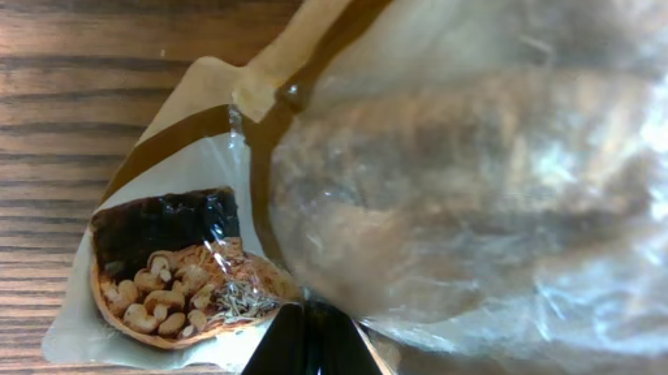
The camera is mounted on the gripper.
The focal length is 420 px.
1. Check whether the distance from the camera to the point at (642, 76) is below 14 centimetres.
yes
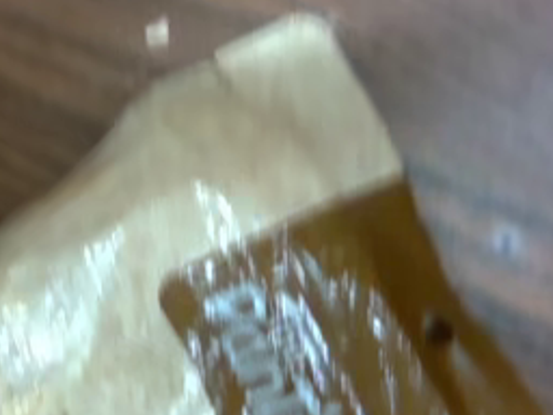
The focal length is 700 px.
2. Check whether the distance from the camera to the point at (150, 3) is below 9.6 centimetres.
no
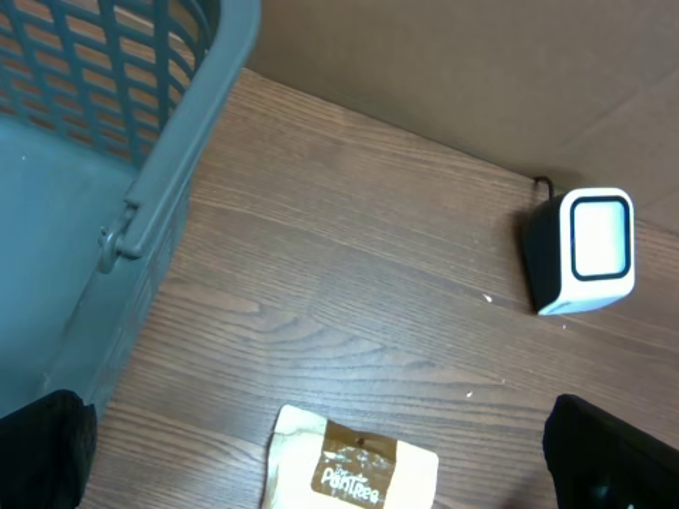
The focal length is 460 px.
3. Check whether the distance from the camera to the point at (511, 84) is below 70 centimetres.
yes
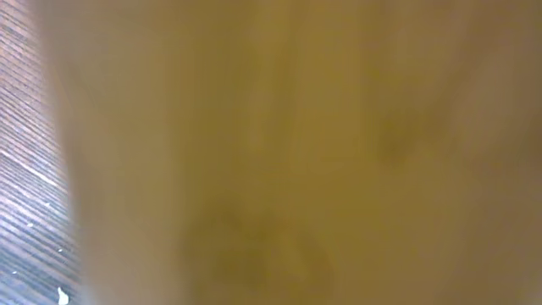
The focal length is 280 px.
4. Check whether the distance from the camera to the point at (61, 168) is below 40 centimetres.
yes
